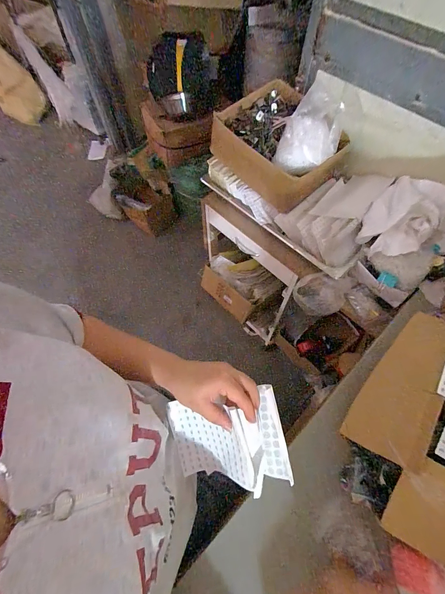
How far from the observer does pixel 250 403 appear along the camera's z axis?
37.1 cm

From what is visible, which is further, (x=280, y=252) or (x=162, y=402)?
(x=280, y=252)

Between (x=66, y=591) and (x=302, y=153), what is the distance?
33.03 inches

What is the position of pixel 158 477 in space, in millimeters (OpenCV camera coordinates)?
(-78, 223, 340)

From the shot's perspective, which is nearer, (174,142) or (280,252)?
(280,252)

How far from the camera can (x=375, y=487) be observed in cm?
44.0

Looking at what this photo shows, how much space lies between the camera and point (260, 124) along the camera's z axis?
32.44 inches

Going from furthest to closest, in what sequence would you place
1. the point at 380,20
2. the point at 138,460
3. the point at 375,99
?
the point at 375,99 > the point at 380,20 > the point at 138,460

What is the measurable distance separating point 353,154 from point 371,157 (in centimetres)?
4.9

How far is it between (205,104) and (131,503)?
4.914 feet

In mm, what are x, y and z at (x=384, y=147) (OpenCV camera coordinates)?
(424, -391, 744)

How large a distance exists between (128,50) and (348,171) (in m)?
1.00

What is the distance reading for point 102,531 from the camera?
23.8 cm

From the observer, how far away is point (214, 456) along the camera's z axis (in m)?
0.43

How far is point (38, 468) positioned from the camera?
221 mm

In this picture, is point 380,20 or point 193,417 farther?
point 380,20

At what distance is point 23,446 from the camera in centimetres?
21.7

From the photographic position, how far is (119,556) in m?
0.24

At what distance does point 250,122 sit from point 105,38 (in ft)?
3.15

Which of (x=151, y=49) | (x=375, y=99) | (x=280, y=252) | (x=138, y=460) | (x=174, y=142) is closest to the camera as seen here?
(x=138, y=460)

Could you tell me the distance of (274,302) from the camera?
3.439 ft

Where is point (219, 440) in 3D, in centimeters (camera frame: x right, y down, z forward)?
(-0.4, 21.3, 41.0)

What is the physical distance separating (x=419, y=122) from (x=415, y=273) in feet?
1.17
